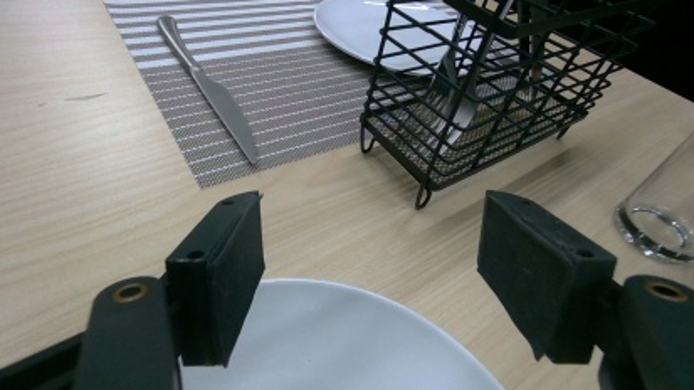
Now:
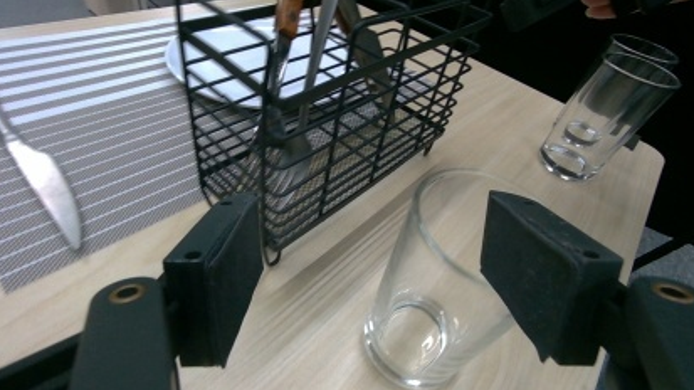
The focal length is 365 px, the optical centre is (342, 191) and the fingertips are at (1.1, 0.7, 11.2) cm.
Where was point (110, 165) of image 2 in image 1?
[272, 102]
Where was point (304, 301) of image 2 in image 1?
[450, 245]
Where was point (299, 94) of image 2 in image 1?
[524, 25]
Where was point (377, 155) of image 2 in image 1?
[532, 120]
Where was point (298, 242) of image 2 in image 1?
[445, 191]
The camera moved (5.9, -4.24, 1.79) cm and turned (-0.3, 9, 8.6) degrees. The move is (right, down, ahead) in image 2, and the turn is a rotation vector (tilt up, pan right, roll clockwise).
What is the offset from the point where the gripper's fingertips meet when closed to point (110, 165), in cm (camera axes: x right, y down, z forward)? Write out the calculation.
Same point in image 1: (272, 102)
Lens distortion: small
Without the rotation = (272, 102) rotated by (0.3, -9, -8.6) degrees = (197, 112)
Parallax in x = 197 - 110 = 87 px
Pixels from centre = 197 - 342 = -145 px
Depth = (focal length * move right - pixels from centre * move ahead) / parallax = (365 * 5.9 - (-145) * 1.79) / 87 = (2153.5 - (-259.55)) / 87 = 2413.05 / 87 = 27.7 cm
Right of the camera ~ -17.8 cm
Down from the camera ~ -2.0 cm
Offset = (right, down, depth) - fingertips = (-17.8, -2.0, 27.7) - (1.1, 0.7, 11.2) = (-18.9, -2.7, 16.5) cm
Would closing now pinch that exact spot? no
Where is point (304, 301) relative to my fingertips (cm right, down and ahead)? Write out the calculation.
Same point in image 1: (450, 245)
Lens distortion: small
Without the rotation = (450, 245) rotated by (0.3, -9, -8.6) degrees = (396, 229)
Parallax in x = 396 - 304 = 92 px
Pixels from centre = 396 - 342 = 54 px
Depth = (focal length * move right - pixels from centre * move ahead) / parallax = (365 * 5.9 - 54 * 1.79) / 92 = (2153.5 - 96.66) / 92 = 2056.84 / 92 = 22.4 cm
Right of the camera = (x - centre x) * depth / focal length = (304 - 342) * 22.4 / 365 = -2.3 cm
Down from the camera = (y - centre y) * depth / focal length = (301 - 191) * 22.4 / 365 = 6.8 cm
Offset = (right, down, depth) - fingertips = (-2.3, 6.8, 22.4) - (1.1, 0.7, 11.2) = (-3.4, 6.1, 11.2) cm
Would closing now pinch that exact spot? no
